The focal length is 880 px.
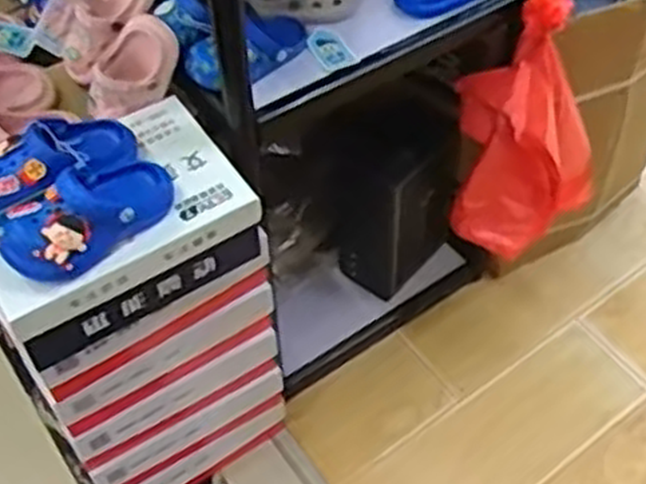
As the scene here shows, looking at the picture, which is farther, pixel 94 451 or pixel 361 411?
pixel 361 411

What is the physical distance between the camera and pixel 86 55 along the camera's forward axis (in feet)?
3.69

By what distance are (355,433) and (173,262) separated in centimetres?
69.4

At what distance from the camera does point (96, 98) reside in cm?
108.6

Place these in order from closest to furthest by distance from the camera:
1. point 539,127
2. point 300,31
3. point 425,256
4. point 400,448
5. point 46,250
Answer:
1. point 46,250
2. point 300,31
3. point 539,127
4. point 400,448
5. point 425,256

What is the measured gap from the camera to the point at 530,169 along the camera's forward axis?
1342 millimetres

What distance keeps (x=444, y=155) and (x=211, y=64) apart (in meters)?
0.55

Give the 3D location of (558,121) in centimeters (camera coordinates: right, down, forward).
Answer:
(37.0, -19.0, 136.0)

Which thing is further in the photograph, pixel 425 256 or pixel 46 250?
pixel 425 256

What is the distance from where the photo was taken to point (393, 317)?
170.0 cm

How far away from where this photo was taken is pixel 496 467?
4.922 ft

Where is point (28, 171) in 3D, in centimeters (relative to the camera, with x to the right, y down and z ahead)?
(-31.7, -7.6, 96.5)

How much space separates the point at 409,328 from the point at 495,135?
501 millimetres

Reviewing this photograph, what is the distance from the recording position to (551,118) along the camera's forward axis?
1322 millimetres

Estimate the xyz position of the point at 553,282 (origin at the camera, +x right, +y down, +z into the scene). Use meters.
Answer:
(0.463, 0.082, 1.757)

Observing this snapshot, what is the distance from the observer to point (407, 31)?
117.0 centimetres

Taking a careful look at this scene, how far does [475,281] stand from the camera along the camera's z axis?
69.04 inches

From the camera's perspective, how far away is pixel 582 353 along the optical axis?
1629 mm

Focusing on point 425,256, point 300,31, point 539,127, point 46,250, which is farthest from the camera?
point 425,256

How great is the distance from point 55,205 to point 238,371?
481mm

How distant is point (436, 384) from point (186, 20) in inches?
32.86

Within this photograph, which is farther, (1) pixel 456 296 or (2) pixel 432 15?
(1) pixel 456 296

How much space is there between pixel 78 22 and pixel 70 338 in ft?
1.36
